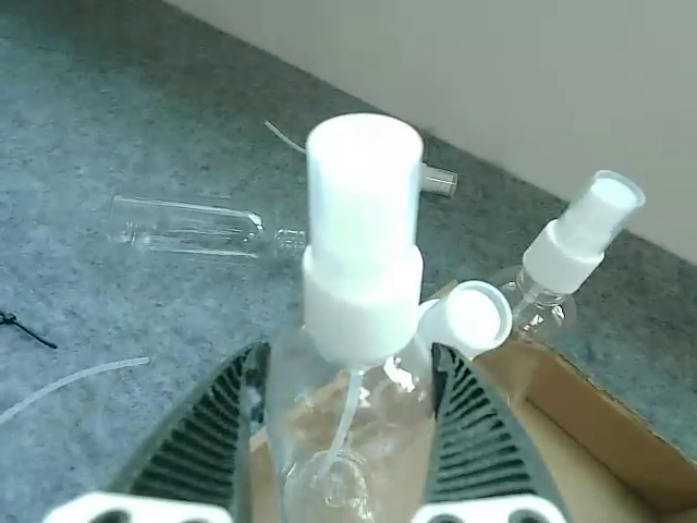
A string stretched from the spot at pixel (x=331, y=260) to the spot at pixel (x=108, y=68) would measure 427mm.
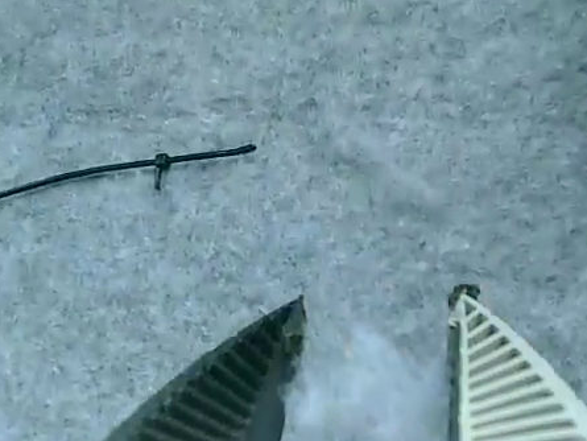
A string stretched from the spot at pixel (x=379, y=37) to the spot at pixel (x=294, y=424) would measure 131mm.
